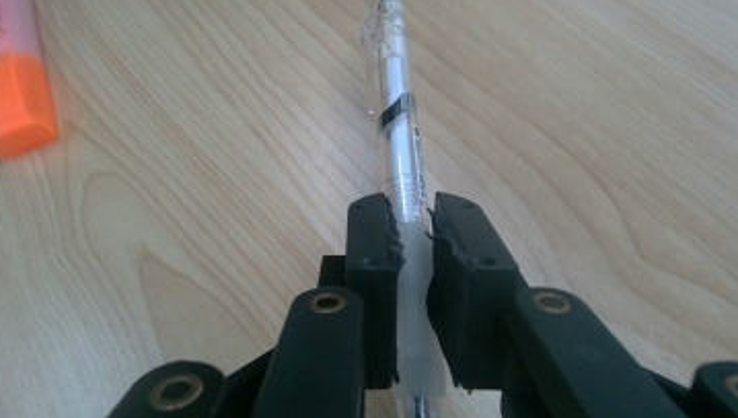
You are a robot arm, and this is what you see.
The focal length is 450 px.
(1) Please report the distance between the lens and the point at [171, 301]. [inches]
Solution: 6 inches
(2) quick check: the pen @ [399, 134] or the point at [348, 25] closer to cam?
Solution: the pen @ [399, 134]
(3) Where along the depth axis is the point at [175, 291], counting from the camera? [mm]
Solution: 141 millimeters
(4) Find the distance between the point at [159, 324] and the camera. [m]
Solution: 0.14 meters
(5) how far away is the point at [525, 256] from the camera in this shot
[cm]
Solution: 14 centimeters
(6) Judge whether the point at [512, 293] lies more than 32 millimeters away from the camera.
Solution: yes
